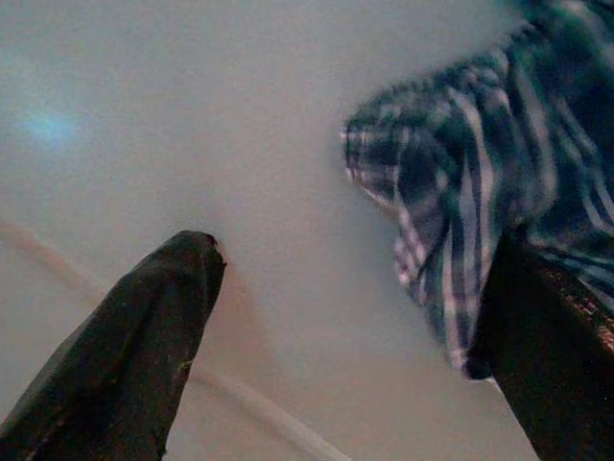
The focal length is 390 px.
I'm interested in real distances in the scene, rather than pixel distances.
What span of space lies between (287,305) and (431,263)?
0.134 ft

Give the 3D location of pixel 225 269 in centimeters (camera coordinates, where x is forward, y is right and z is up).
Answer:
(10.8, -2.3, -1.2)

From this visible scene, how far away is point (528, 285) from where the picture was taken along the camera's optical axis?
0.242ft

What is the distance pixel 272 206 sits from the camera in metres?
0.104

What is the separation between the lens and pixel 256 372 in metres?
0.109

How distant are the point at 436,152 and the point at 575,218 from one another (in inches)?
1.48

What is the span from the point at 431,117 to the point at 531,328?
0.044m

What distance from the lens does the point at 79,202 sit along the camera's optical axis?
10.3cm

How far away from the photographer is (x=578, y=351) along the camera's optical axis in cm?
6.4

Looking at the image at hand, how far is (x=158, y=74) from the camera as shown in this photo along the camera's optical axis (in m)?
0.098

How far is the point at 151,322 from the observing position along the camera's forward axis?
69 millimetres

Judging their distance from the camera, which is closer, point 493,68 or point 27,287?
point 493,68

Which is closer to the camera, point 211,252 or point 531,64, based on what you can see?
point 531,64

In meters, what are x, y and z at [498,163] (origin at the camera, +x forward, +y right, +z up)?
(0.078, 0.038, 0.012)

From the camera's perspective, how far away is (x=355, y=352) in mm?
111

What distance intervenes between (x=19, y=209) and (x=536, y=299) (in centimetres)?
12.5

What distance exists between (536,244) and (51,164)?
0.398ft

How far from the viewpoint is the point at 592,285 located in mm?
81

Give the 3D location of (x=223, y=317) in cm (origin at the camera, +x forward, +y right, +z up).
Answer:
(10.4, -2.3, -2.4)

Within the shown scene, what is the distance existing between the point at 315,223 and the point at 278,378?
1.81 inches
